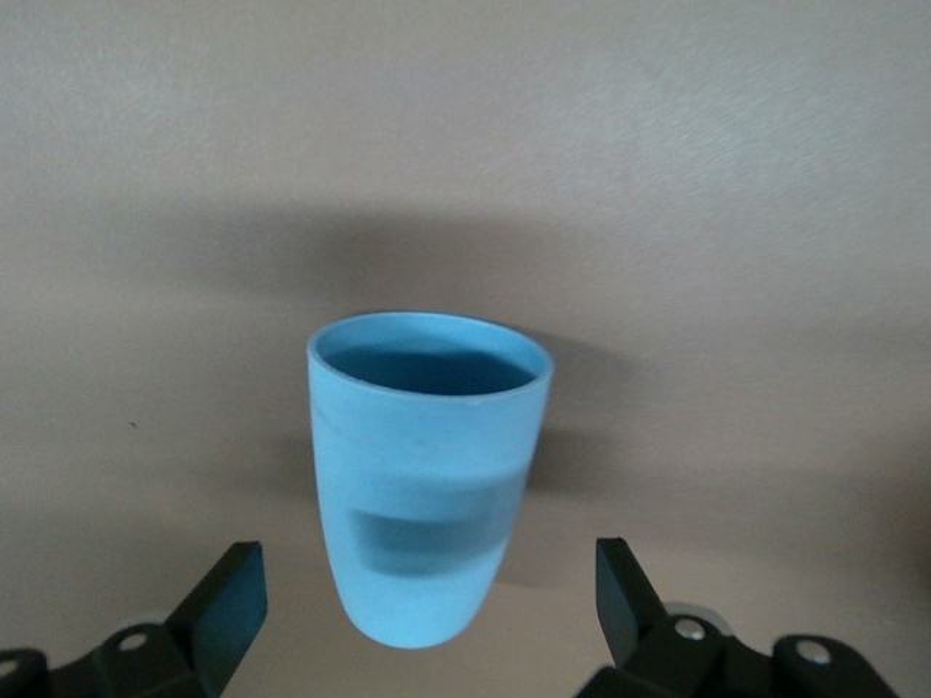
Let me know the depth of the cup.

15.9 cm.

Could a parallel gripper set to 13 cm close around the cup?

Yes.

From end to end, how long is the cup?

12.1 cm.

